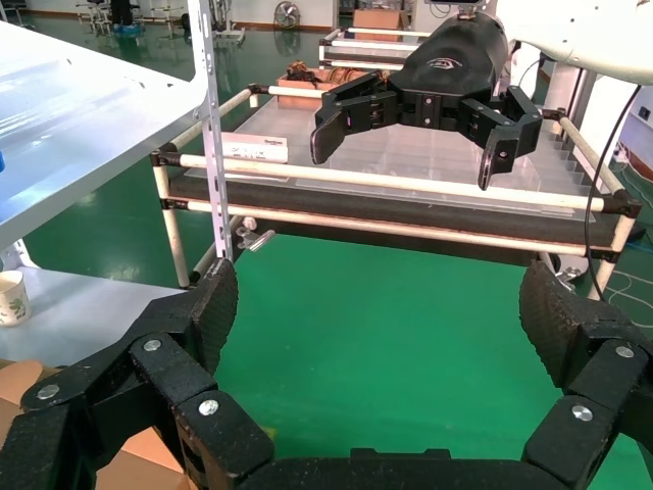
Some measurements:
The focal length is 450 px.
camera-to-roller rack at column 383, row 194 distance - 103.0 cm
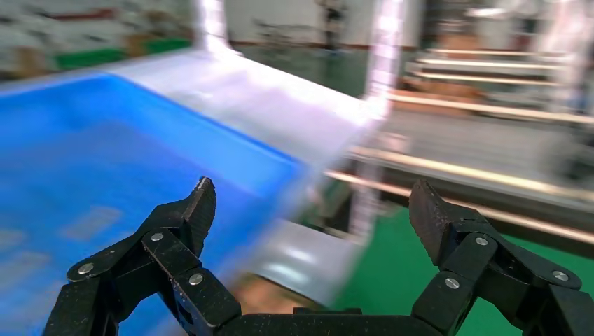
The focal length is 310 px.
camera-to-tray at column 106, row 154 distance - 39.0 cm
